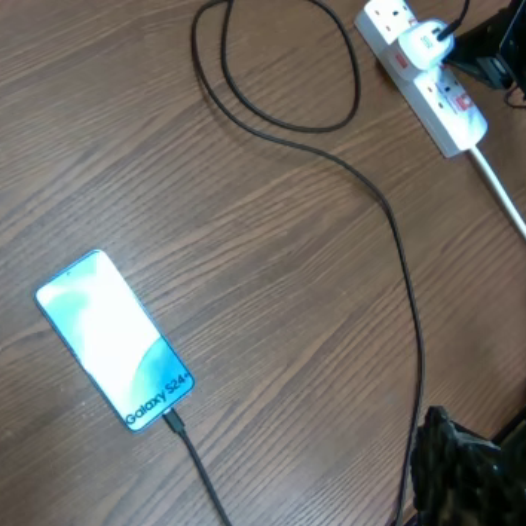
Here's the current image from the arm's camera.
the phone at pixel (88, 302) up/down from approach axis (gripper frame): down: 0.15 m
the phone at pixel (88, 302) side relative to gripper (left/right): left
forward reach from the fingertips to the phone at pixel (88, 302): 0.31 m
